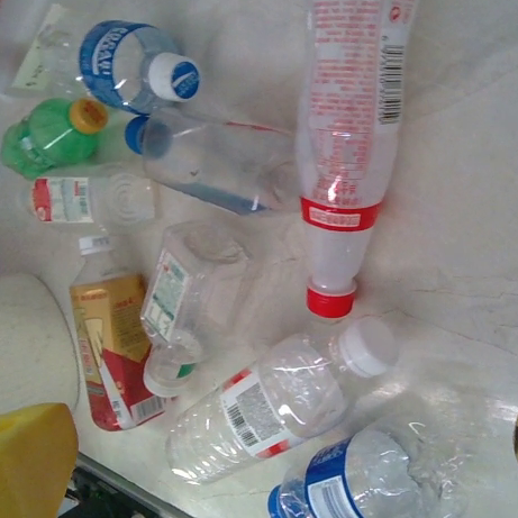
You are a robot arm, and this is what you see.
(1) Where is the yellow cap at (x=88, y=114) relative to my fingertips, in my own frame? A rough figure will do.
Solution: Left: 177 mm, up: 17 mm, forward: 332 mm.
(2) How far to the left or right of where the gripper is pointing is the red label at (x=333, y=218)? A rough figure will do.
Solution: Right: 22 mm.
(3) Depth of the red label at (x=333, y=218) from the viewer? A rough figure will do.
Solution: About 234 mm.
